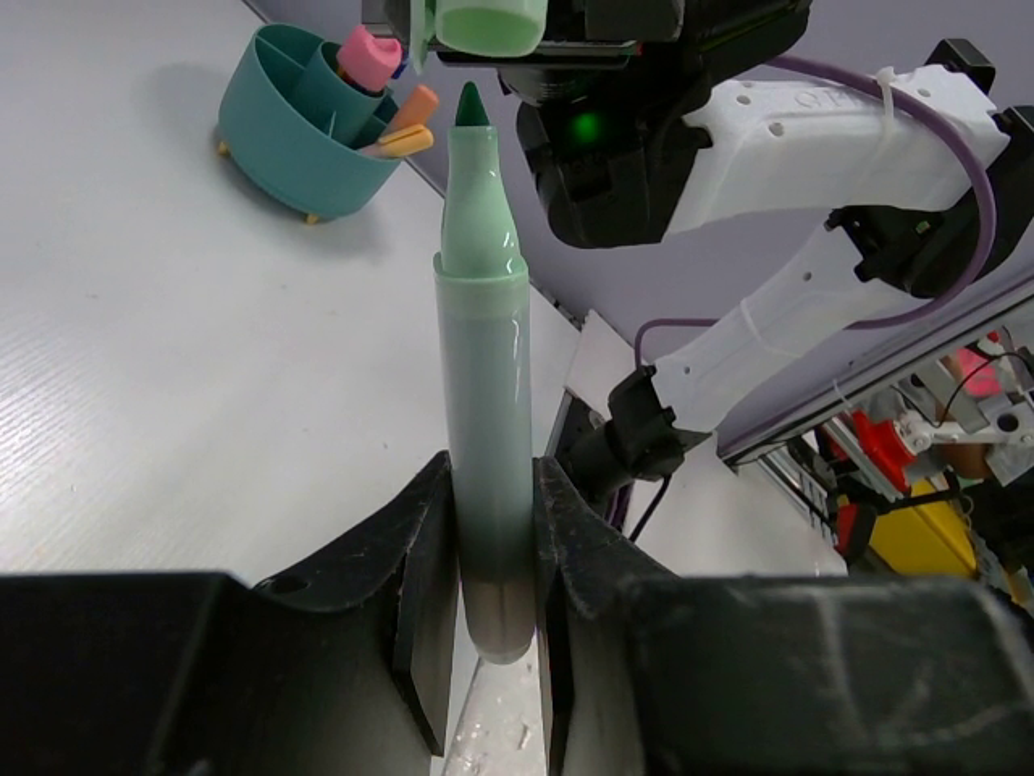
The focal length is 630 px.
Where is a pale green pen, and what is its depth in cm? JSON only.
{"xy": [479, 265], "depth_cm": 9.6}
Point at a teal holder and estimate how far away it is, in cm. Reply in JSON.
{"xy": [293, 157], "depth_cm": 50.3}
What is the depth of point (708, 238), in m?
0.780
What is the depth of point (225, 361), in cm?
43.5
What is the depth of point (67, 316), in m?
0.375
